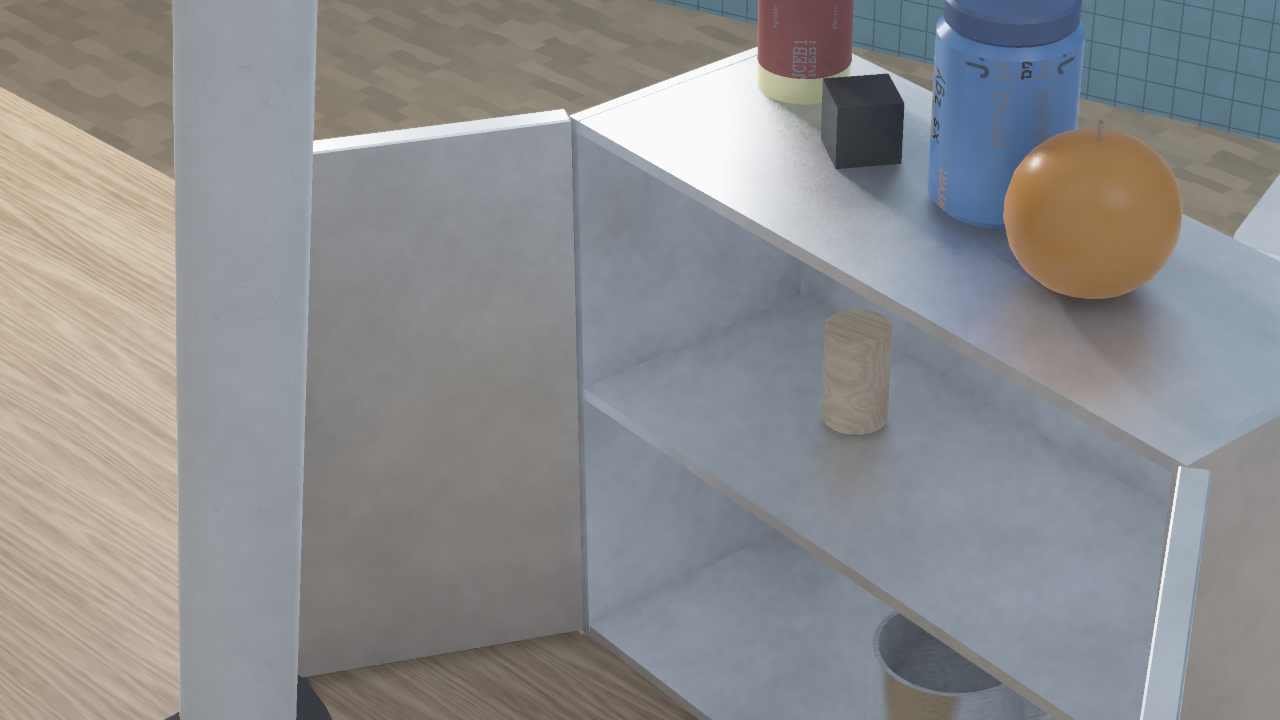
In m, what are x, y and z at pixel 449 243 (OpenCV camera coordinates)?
(-0.102, -0.063, 1.422)

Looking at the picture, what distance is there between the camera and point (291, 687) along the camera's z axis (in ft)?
4.176

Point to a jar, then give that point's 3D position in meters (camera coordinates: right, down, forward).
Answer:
[999, 97], at (0.171, -0.125, 1.254)

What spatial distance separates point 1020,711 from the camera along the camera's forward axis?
4.679 ft

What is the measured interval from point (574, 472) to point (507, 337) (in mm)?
104

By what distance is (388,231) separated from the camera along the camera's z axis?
140.9 centimetres

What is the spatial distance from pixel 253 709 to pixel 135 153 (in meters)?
2.688

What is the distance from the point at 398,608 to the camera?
5.051 ft

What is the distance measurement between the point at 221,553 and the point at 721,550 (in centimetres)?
50.1

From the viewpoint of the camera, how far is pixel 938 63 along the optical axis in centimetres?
127.5

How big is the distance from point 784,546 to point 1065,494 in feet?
0.936

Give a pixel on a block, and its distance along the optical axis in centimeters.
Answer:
[862, 121], 134.1 centimeters

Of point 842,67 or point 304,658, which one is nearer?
point 842,67

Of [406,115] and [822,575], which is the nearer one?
[822,575]

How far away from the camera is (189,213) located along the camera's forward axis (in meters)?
1.082

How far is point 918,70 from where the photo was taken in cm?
406.1

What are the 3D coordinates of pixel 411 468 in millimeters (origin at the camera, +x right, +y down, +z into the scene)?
(-129, 61, 1491)

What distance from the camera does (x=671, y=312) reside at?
151.1 cm

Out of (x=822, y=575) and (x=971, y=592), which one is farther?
(x=822, y=575)
